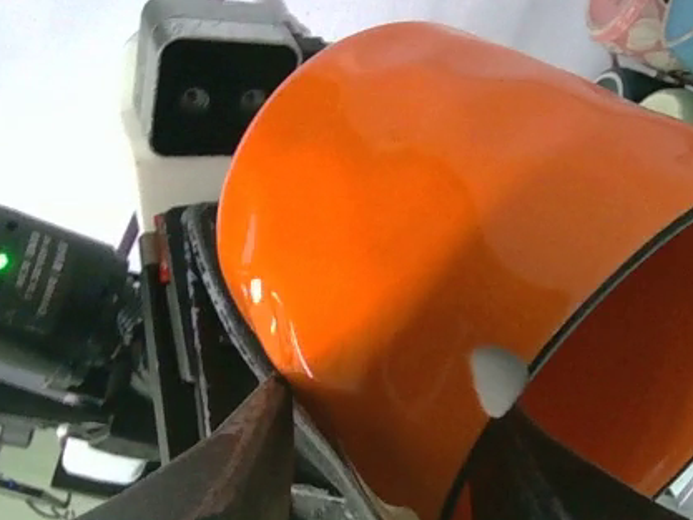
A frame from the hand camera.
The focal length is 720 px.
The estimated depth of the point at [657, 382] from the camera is 16.1 centimeters.
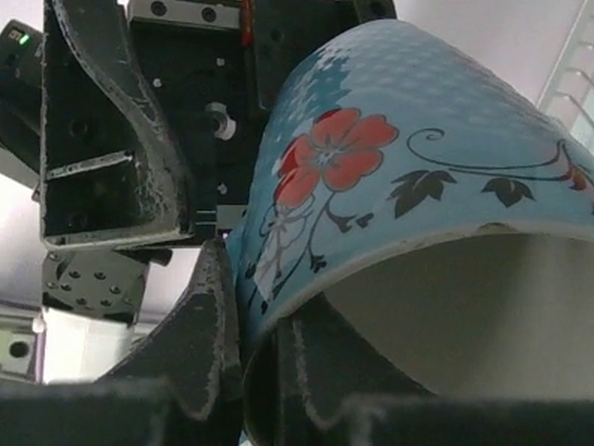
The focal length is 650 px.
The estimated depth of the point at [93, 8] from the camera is 19.8 centimeters.
